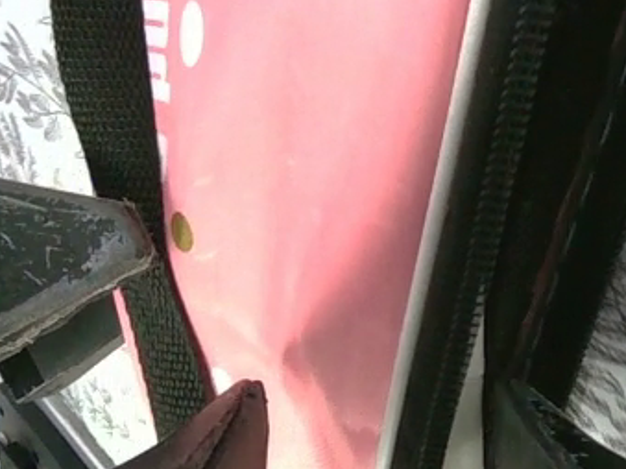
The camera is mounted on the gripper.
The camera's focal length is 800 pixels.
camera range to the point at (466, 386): 5.0 in
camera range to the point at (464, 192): 4.4 in
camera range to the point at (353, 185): 4.9 in
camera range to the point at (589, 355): 5.7 in
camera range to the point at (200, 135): 6.1 in
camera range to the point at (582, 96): 4.9 in
